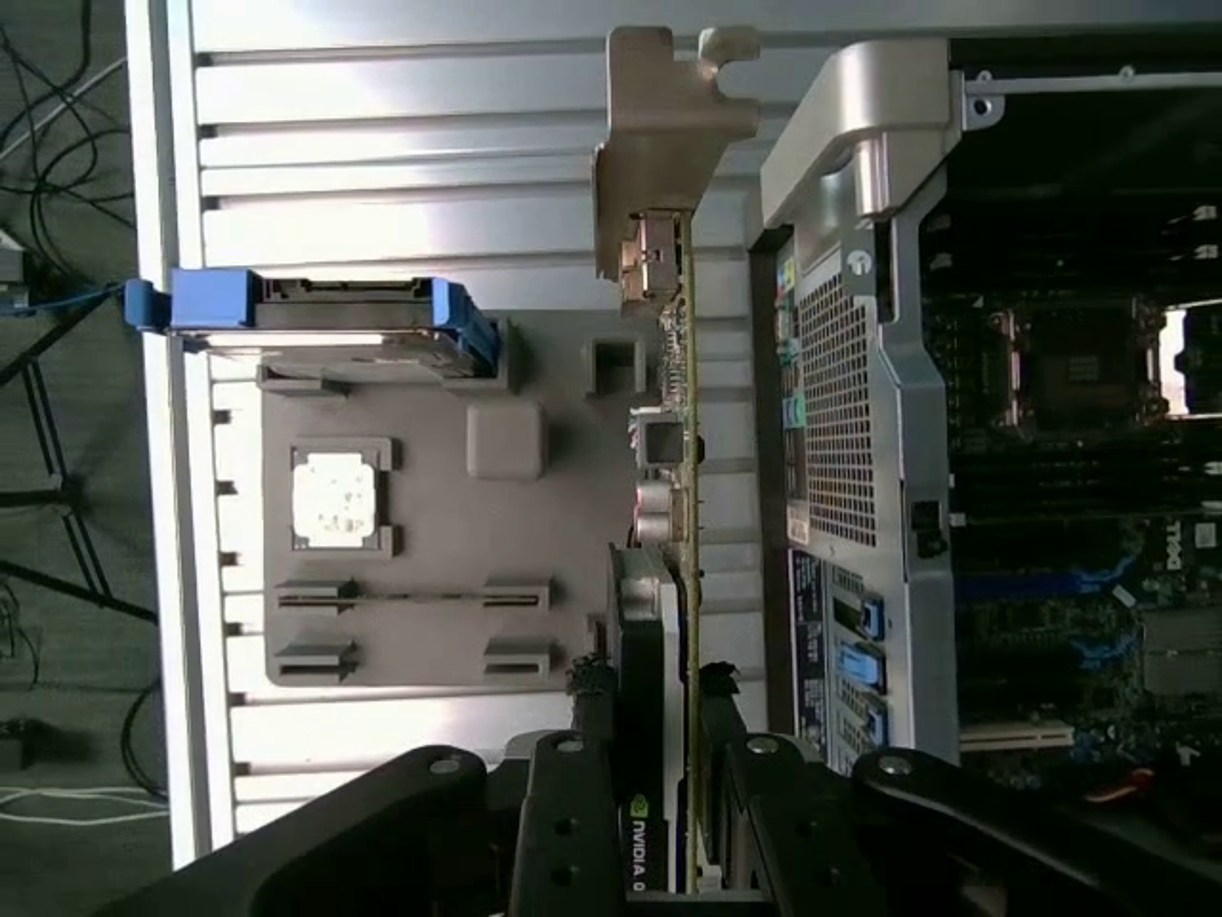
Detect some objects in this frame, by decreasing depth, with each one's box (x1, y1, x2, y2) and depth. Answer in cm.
- black cable: [120, 676, 168, 800]; 126.1 cm
- silver CPU chip: [292, 453, 378, 550]; 39.9 cm

